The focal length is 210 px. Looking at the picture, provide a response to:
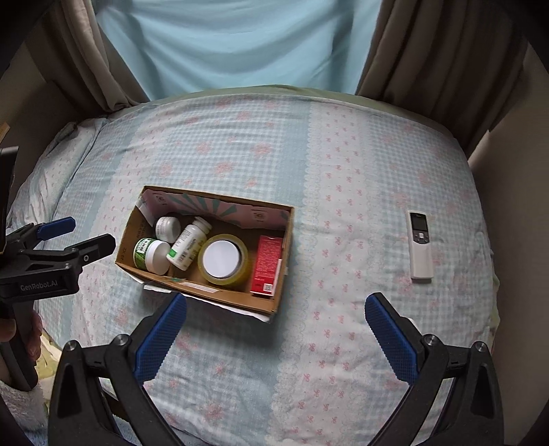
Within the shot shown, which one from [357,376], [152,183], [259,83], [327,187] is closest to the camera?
[357,376]

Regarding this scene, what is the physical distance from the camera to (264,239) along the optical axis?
0.373 m

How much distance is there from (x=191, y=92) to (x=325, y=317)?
3.733 ft

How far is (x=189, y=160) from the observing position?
1.667 ft

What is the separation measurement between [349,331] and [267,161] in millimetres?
414

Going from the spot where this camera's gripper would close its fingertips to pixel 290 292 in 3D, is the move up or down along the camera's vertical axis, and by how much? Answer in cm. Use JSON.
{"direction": "down", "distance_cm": 7.1}

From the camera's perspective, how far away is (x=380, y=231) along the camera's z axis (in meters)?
0.403

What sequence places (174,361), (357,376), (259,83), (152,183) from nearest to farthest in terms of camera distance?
1. (357,376)
2. (174,361)
3. (152,183)
4. (259,83)

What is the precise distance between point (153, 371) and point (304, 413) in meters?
0.362

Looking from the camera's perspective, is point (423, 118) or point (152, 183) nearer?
point (152, 183)

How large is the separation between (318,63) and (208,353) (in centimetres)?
105.2

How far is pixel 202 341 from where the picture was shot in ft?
1.133

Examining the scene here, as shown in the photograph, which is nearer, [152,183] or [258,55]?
[152,183]

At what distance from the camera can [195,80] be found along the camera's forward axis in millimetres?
777

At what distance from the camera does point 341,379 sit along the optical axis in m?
0.303

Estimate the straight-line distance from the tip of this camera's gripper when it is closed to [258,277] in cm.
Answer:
22.5

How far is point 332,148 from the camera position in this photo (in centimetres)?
48.9

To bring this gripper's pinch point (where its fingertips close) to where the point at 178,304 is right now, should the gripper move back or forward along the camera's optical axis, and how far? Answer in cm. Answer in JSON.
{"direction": "back", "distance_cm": 2.5}

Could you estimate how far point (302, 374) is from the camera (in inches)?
12.46

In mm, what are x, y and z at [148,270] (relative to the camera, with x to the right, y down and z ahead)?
(-243, 70, 352)

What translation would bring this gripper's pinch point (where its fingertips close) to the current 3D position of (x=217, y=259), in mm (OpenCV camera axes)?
(-103, 9, 236)

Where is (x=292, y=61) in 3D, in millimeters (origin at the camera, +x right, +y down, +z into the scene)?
(78, -736, 669)

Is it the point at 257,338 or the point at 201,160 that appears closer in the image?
the point at 257,338

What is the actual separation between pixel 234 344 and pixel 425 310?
1.293 feet

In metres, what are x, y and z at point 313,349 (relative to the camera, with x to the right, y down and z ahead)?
(0.070, 0.208, 0.334)

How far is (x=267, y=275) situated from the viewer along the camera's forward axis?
1.149 feet

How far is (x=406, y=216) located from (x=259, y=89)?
611mm
